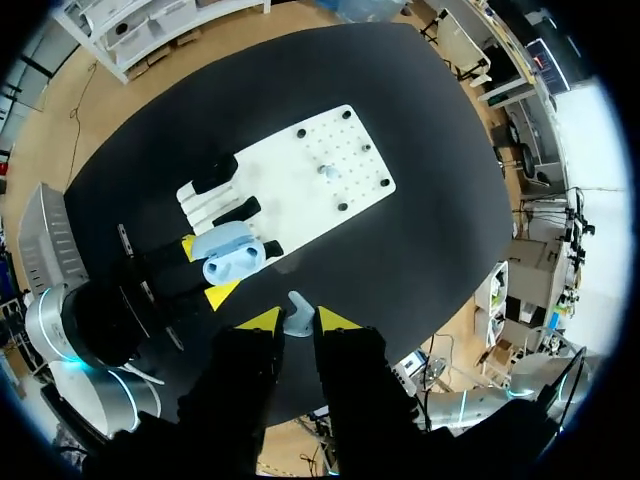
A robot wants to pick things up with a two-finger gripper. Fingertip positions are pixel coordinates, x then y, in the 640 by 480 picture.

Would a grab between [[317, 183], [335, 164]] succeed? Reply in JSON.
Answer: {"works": true}

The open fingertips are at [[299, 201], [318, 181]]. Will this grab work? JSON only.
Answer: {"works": false, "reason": "misses"}

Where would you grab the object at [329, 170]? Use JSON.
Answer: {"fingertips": [[320, 185], [332, 164]]}

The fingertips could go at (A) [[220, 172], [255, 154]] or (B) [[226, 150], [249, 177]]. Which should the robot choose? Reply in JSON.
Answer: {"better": "B", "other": "finger_hits_object"}

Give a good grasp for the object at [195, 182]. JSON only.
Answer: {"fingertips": [[210, 163], [226, 193]]}

